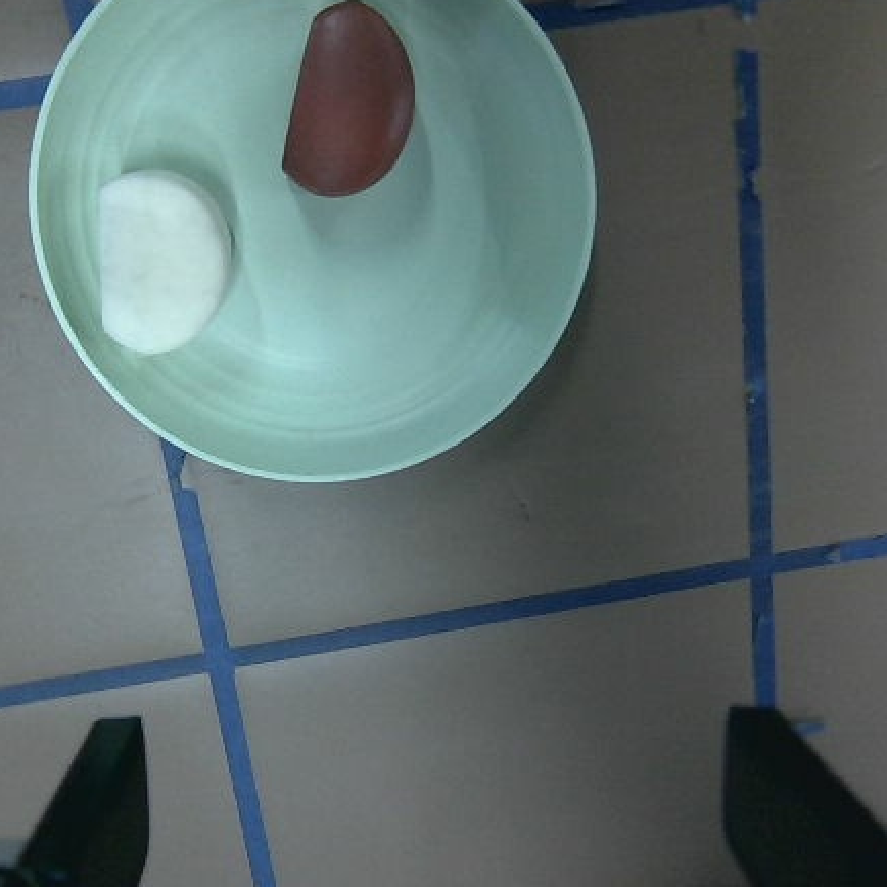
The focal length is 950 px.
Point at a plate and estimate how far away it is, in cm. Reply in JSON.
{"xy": [387, 315], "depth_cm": 36.9}
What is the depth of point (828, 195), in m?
0.373
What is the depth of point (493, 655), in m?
0.418
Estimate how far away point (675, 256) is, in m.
0.375
